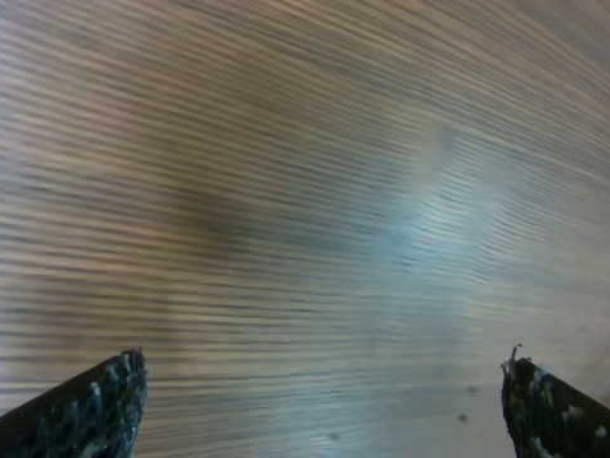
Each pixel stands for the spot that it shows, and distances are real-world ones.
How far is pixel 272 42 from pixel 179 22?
0.077ft

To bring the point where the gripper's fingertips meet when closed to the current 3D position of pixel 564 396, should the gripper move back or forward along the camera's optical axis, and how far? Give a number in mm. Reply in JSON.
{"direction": "back", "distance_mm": 24}

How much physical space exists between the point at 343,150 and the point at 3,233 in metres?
0.089

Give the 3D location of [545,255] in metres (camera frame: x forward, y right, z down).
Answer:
(0.188, 0.115, 0.012)

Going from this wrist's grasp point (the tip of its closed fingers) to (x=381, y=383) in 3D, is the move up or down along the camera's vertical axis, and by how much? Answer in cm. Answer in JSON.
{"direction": "down", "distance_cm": 2.7}

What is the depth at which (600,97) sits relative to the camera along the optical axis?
0.176 m

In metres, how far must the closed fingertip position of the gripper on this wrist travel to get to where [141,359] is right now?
0.044

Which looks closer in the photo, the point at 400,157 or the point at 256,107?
the point at 256,107

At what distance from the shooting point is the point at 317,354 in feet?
0.469

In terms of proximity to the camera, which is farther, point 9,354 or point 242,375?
point 242,375

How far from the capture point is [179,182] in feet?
0.356

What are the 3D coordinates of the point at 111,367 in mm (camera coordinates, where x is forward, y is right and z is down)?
(85, -39, 28)

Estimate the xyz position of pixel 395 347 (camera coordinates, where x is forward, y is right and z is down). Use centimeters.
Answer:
(15.9, 3.6, 4.6)

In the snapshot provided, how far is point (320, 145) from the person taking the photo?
123 millimetres

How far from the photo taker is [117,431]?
8.7 cm

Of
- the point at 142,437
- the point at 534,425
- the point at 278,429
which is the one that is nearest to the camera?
the point at 534,425

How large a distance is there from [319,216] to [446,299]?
0.072 m

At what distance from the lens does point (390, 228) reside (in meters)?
0.143

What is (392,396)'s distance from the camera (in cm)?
16.5

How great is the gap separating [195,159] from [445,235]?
97mm

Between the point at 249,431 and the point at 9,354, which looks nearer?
the point at 9,354

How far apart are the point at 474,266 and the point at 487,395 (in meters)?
0.074

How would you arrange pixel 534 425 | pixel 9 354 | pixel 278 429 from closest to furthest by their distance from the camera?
pixel 534 425, pixel 9 354, pixel 278 429

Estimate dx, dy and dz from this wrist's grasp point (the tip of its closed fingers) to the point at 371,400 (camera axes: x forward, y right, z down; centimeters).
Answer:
(6.6, 2.1, 3.3)

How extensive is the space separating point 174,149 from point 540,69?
141 millimetres

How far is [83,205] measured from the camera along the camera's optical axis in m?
0.101

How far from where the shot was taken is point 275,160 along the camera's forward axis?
11.8 centimetres
